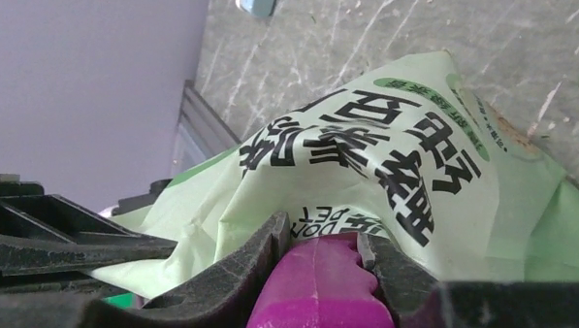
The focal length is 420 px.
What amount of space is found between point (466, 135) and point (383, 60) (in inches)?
7.99

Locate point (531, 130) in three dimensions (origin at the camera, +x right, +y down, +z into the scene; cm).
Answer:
(14.8, -2.1, 24.0)

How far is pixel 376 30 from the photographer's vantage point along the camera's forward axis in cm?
34.7

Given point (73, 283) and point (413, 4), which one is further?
point (413, 4)

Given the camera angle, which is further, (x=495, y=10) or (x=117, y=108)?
(x=117, y=108)

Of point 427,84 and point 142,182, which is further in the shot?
point 142,182

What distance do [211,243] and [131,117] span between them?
22.21 inches

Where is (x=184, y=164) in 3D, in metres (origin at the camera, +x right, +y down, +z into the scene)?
(-0.166, 0.001, 0.705)

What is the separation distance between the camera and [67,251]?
164mm

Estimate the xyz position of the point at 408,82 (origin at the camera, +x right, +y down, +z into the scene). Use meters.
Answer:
(0.051, -0.035, 0.174)

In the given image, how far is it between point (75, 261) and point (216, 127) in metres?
0.449

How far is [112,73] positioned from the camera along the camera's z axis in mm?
622

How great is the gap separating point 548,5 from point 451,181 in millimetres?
164

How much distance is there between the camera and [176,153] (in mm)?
731

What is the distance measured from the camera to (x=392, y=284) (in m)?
0.081

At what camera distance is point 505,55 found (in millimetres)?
253

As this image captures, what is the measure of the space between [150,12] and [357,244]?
576 mm

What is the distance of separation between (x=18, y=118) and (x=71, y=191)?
0.138 m

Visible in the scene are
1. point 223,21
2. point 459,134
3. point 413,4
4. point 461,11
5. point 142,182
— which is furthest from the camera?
point 142,182

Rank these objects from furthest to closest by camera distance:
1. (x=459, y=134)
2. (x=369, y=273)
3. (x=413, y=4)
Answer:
(x=413, y=4) > (x=459, y=134) > (x=369, y=273)

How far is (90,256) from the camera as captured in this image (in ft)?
0.542

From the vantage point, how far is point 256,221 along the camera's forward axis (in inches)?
5.71

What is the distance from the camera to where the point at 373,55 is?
0.350 meters
